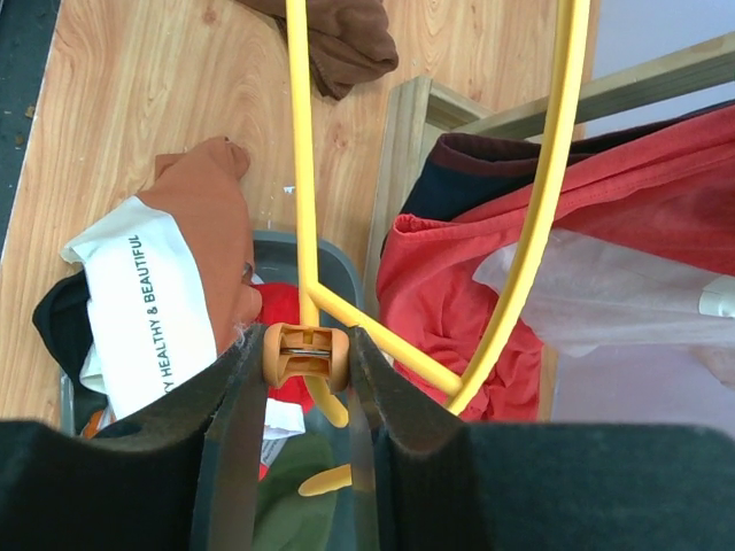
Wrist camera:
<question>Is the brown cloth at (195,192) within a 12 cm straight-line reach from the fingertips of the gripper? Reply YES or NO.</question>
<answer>NO.</answer>
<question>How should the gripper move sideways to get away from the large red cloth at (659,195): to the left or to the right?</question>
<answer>Left.</answer>
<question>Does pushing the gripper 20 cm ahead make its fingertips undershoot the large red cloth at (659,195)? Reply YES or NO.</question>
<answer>NO.</answer>
